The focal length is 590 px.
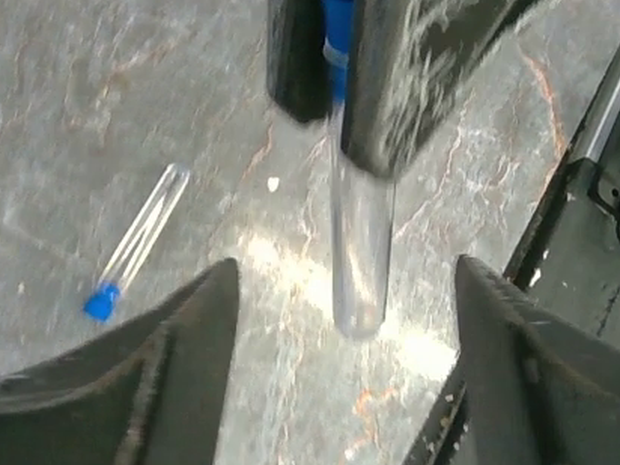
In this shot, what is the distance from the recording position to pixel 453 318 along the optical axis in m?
0.355

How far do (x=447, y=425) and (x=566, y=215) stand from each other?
159mm

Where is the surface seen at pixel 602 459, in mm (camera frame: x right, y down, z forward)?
(30, 23, 59)

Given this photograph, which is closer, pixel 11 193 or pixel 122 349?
pixel 122 349

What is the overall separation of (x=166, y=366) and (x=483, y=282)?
0.065 m

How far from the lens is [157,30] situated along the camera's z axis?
0.329 metres

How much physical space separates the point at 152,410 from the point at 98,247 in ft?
0.767

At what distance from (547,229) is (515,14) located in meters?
0.322

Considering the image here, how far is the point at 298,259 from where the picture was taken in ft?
1.094

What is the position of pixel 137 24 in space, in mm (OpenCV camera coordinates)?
(-95, -115, 327)

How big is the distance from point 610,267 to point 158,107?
0.307 meters

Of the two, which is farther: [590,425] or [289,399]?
[289,399]

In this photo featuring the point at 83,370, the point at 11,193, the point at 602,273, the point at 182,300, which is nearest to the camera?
the point at 83,370

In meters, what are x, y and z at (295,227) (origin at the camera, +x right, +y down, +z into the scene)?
(-0.008, -0.003, 0.336)

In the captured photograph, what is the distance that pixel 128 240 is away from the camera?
0.310m

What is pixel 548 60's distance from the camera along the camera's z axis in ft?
1.323

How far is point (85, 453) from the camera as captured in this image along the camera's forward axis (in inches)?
2.65

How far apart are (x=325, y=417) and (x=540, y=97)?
0.257 metres

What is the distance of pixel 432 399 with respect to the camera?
34.5cm

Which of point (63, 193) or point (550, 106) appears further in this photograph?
point (550, 106)

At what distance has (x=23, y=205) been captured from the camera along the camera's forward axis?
29.9 cm

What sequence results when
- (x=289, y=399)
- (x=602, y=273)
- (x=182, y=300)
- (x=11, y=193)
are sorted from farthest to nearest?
(x=602, y=273), (x=289, y=399), (x=11, y=193), (x=182, y=300)

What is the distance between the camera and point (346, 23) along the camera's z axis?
0.085 m
